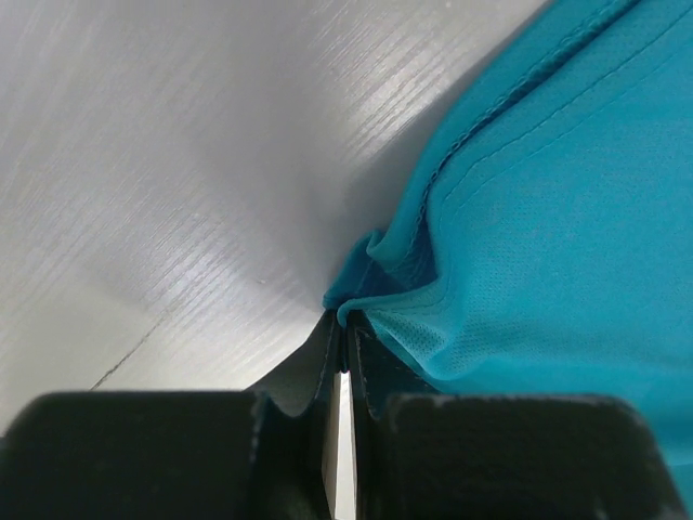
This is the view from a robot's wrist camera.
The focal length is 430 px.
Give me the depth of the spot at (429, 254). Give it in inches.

around 5.1 in

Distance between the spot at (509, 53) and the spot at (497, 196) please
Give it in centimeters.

around 3.8 cm

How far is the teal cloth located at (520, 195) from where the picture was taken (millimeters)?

around 120 mm

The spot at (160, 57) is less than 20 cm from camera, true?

yes

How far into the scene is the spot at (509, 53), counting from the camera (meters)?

around 0.096 m

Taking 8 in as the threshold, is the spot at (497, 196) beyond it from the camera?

no

